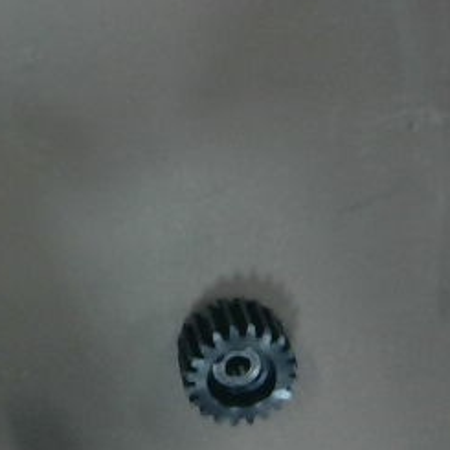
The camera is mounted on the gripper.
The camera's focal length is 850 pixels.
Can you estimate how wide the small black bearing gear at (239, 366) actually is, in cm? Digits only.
2.2
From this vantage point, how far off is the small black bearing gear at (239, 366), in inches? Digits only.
6.4
